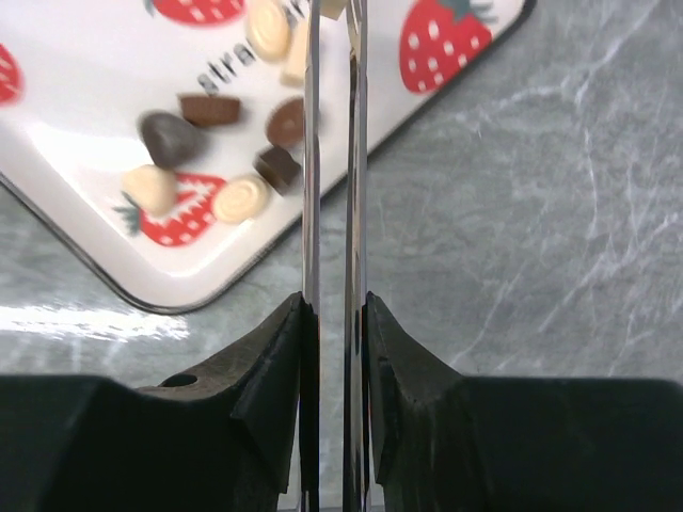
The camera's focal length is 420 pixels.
<question>Would a gripper nudging the strawberry tray at column 85, row 96 straight to the image's closest side edge push it right or left?
[1] left
[2] right</question>
<answer>1</answer>
<question>Starting from the middle of the photo, should the arm slide right or left to avoid the strawberry tray at column 85, row 96?
[1] left
[2] right</question>
<answer>2</answer>
